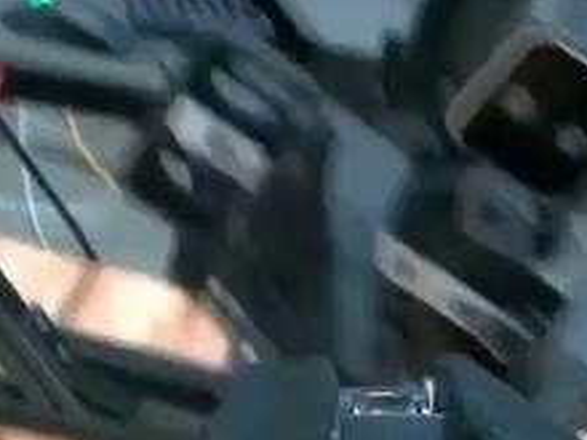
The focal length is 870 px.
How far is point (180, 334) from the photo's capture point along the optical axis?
1.796ft

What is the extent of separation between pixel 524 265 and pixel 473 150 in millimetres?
36

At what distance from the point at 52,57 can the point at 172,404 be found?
429mm

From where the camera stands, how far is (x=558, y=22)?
0.22m

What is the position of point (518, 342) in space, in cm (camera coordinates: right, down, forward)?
(6.0, 3.3, 22.9)

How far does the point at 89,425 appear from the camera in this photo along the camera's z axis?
43.0 centimetres

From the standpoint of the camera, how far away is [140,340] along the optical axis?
0.53 m

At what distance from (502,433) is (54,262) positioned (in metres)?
0.54

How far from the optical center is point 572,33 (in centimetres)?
22.3

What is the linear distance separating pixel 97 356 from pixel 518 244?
0.30 metres

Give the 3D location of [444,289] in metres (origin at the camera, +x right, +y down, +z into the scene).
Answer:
(0.041, 0.019, 0.234)

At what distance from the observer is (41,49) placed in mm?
787

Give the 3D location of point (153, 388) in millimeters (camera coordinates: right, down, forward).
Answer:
(-75, 90, 463)

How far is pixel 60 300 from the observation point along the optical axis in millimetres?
548

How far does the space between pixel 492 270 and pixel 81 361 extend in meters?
0.26

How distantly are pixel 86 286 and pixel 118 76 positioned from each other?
27.7 cm

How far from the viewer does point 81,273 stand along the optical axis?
58.5 cm

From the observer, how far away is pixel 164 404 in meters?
0.45
